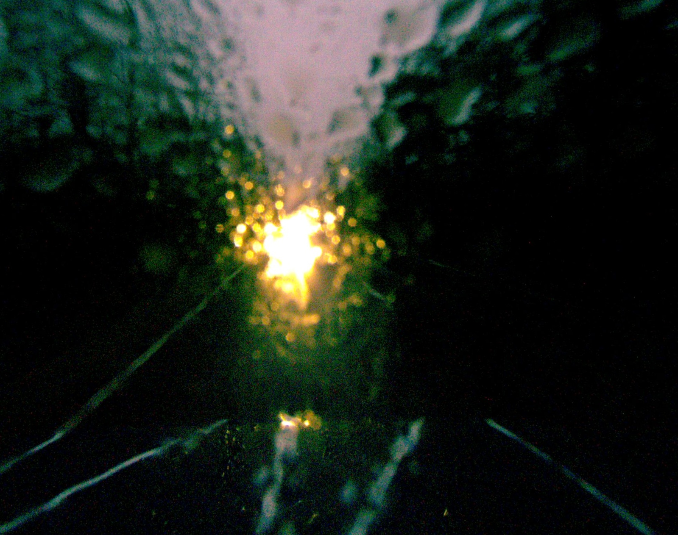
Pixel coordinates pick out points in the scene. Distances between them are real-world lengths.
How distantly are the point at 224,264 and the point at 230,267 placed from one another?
5.84 feet

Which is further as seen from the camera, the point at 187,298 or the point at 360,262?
the point at 360,262

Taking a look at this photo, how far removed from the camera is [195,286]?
1038cm

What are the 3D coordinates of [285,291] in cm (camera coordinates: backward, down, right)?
(-906, 56, -123)

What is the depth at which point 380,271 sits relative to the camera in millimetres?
12545

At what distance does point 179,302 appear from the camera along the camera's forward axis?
27.3 feet

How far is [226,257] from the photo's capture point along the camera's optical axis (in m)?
18.0

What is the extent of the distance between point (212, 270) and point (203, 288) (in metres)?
4.31

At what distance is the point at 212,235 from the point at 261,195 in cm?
3871

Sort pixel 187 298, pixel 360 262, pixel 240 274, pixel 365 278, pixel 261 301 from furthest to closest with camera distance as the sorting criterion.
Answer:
pixel 360 262, pixel 240 274, pixel 365 278, pixel 187 298, pixel 261 301

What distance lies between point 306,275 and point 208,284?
2.79 metres

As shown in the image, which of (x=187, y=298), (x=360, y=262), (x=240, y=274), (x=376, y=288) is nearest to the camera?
(x=187, y=298)

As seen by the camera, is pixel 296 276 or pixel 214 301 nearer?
pixel 214 301

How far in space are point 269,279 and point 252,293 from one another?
2214 millimetres

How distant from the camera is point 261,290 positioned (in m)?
9.06

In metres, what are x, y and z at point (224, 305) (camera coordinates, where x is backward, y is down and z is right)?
(-7.51, 0.76, -2.25)

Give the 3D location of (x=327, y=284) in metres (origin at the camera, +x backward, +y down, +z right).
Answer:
(-9.71, 0.43, -0.28)

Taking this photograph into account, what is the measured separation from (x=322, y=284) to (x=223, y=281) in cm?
293

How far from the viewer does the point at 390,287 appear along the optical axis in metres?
9.54

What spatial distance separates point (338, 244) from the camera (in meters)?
25.1

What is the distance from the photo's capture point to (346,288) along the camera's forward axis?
918cm

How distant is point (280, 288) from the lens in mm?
9290

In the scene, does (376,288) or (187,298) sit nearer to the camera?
(187,298)
